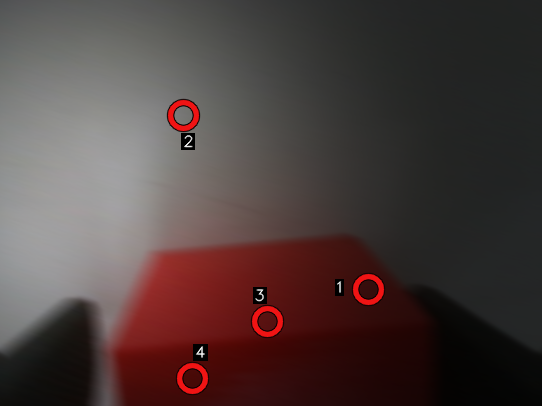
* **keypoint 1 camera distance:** 102 millimeters
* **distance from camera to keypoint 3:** 89 millimeters
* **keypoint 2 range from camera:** 121 millimeters
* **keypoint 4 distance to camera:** 83 millimeters
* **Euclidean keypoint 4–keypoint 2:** 63 millimeters
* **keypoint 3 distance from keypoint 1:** 24 millimeters
